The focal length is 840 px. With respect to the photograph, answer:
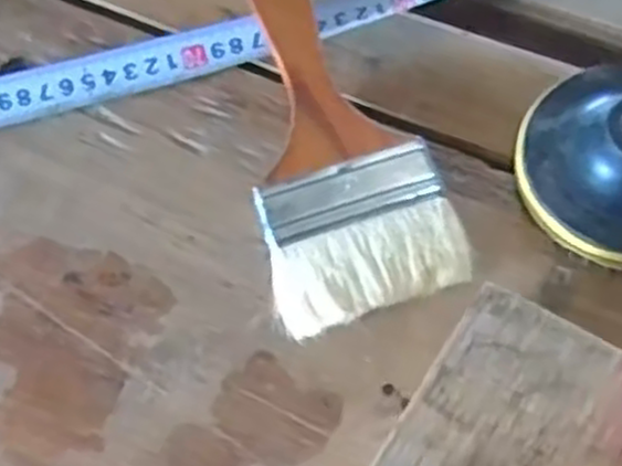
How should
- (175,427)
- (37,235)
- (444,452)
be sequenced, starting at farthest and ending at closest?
(37,235) → (175,427) → (444,452)

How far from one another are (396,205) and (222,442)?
11.3cm

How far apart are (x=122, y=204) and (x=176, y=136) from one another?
3.9cm

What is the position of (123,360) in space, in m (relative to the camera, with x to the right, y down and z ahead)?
(-0.073, 0.050, 0.333)

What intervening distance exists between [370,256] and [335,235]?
0.02 metres

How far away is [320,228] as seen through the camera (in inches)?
13.25

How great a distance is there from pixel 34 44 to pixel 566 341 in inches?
11.11

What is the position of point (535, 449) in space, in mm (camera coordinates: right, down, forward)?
(71, 69, 263)

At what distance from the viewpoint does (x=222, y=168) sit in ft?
1.20

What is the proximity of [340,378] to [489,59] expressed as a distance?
16.2 cm

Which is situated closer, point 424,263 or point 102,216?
point 424,263

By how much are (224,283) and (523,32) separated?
7.49 inches

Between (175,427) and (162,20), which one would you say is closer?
(175,427)

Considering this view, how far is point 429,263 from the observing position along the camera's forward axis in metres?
0.33

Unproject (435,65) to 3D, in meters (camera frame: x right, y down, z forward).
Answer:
(0.057, -0.077, 0.379)

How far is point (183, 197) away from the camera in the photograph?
1.187ft

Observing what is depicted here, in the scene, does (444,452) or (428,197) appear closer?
(444,452)

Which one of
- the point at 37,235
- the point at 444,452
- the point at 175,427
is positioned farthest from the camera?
the point at 37,235

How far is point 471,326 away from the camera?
0.28m

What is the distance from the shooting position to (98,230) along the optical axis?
36.2 centimetres

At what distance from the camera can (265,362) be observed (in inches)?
12.92

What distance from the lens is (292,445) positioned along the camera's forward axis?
1.032ft

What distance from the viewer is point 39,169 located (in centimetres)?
37.7
